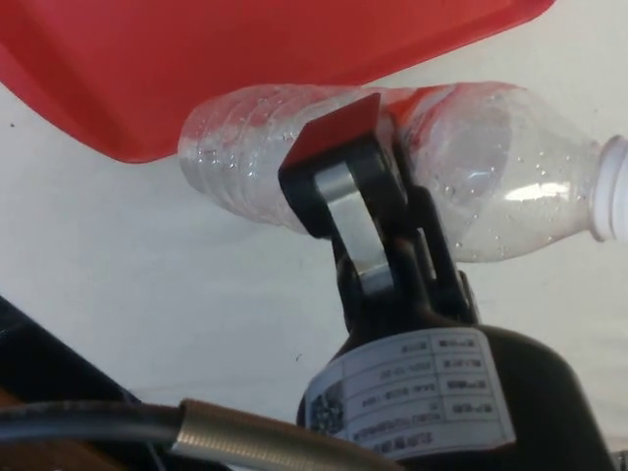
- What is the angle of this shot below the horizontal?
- 45°
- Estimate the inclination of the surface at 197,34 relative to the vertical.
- 88°
